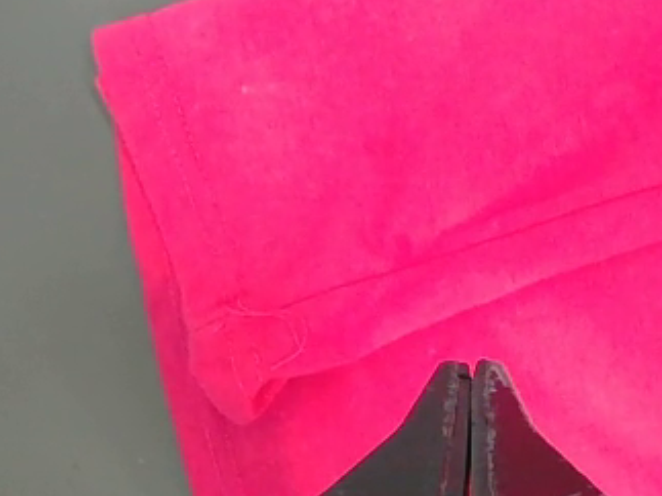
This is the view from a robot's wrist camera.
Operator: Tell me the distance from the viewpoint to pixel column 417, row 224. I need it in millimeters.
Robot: 259
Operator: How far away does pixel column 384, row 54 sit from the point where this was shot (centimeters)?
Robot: 26.5
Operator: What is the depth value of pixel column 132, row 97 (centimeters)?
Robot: 28.0
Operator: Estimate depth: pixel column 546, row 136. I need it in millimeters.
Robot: 253
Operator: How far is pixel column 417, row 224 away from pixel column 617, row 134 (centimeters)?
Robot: 7.1
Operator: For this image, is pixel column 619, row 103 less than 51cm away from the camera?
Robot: Yep.
